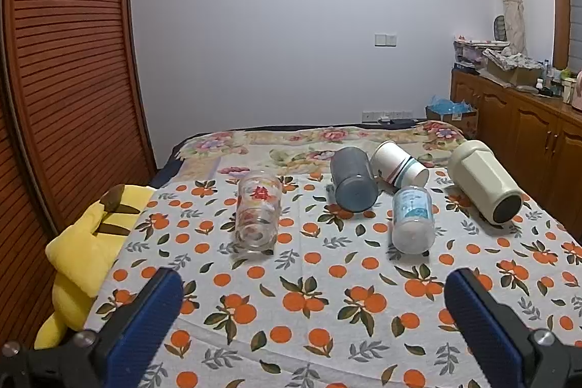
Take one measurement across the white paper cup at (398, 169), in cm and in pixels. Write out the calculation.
Actual span ≈ 5.9 cm
Edges: (388, 182), (410, 155)
Apparent span = √((410 - 388)² + (182 - 155)²) = 35 px
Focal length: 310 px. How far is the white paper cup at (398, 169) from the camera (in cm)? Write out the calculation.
Distance = focal length × actual span / apparent span = 310 × 5.9 / 35 = 52.3 cm
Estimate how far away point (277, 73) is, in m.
2.18
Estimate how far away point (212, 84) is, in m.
2.15
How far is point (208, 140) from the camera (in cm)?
143.5
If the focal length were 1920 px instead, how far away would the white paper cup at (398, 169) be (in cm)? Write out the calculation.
Distance = focal length × actual span / apparent span = 1920 × 5.9 / 35 = 323.7 cm
